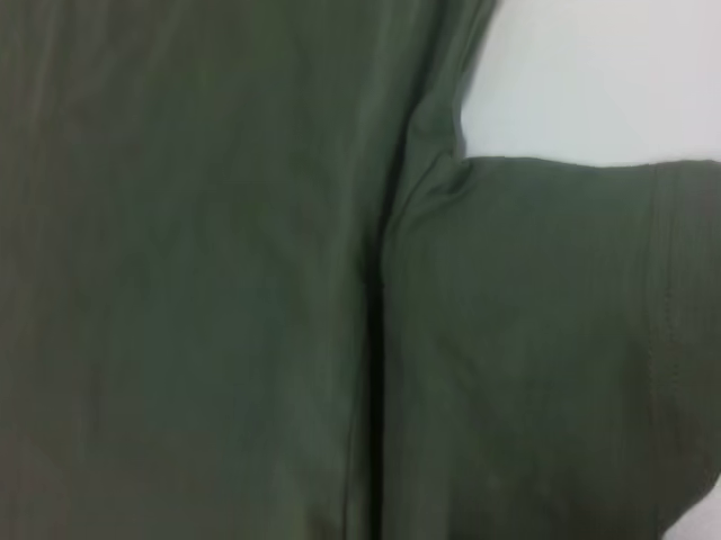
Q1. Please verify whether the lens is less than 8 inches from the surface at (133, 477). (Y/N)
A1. N

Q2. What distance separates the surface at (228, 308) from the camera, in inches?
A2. 10.5 inches

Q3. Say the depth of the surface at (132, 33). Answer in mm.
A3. 337 millimetres

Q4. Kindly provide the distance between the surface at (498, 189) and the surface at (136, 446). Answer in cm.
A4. 17.0 centimetres

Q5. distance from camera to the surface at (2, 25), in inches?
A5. 15.7 inches

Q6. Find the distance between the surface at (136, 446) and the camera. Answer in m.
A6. 0.270 metres

